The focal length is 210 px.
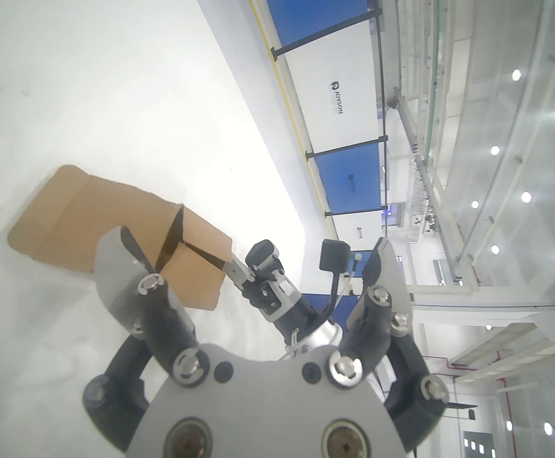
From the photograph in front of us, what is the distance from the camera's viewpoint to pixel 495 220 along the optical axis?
3656 mm

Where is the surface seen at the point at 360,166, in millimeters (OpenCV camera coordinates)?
(1466, -1007, 3303)

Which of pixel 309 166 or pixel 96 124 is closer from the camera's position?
pixel 96 124

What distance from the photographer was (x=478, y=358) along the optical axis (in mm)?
4791

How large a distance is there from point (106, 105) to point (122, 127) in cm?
2.5

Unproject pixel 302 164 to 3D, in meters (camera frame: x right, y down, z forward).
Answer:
(0.541, -1.044, 3.335)

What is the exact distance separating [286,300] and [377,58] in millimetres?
3121

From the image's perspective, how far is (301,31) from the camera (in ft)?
7.549

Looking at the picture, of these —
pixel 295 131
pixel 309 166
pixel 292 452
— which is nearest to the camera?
pixel 292 452

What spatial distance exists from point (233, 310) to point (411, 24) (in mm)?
5710

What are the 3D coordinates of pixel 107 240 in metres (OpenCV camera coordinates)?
(-0.074, 0.005, 0.093)

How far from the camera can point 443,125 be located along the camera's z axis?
13.980 ft

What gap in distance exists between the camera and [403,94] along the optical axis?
175.58 inches

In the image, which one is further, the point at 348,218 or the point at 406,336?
the point at 348,218

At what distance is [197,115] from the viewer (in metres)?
0.344

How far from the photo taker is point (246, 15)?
6.519ft

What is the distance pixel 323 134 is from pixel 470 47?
3377 mm

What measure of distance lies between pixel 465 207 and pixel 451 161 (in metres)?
1.182

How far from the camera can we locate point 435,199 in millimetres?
4761

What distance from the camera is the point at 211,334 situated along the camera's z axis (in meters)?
0.320

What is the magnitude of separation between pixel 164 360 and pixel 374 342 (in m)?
0.069

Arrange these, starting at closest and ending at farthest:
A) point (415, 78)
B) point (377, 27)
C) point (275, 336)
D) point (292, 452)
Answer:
point (292, 452)
point (275, 336)
point (377, 27)
point (415, 78)

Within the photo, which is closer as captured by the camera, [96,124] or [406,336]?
[406,336]
